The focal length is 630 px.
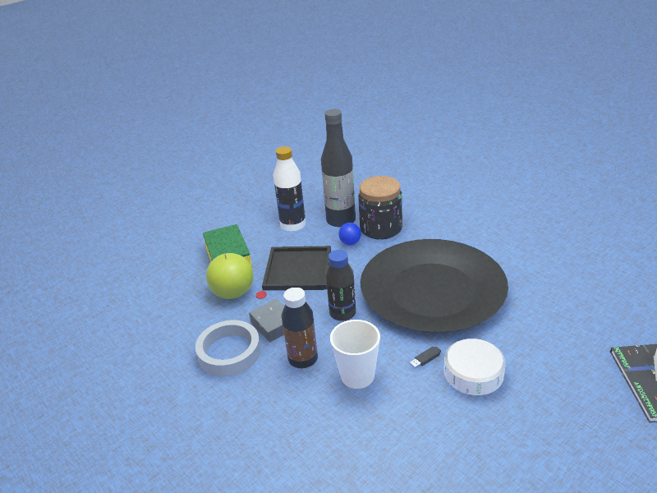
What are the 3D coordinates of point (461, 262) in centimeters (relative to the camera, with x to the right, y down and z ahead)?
(23.7, 2.8, 111.0)

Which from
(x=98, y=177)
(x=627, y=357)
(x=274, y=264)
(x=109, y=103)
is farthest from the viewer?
(x=109, y=103)

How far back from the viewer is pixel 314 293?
108.4cm

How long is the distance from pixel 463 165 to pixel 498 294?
46.8cm

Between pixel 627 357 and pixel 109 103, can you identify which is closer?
pixel 627 357

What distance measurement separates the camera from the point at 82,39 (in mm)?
2434

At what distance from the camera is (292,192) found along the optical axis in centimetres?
119.6

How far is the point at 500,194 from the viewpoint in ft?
4.265

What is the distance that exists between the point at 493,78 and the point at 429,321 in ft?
3.491

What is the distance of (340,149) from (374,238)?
183mm

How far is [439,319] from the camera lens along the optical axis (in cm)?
99.9

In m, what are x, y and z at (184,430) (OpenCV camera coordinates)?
(-0.200, 0.255, 0.867)

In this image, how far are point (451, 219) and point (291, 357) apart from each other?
0.476m

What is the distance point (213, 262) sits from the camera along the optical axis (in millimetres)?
1062

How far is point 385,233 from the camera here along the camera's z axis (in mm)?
1186

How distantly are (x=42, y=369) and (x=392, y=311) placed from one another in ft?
1.842

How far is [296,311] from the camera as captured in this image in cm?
88.8

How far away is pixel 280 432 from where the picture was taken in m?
0.852

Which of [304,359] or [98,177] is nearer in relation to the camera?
[304,359]

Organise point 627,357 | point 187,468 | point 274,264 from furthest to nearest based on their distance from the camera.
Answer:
point 274,264 → point 627,357 → point 187,468

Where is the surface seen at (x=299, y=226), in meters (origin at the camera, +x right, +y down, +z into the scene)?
(-0.058, -0.040, 1.245)

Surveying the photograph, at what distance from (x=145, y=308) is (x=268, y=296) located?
0.700 ft
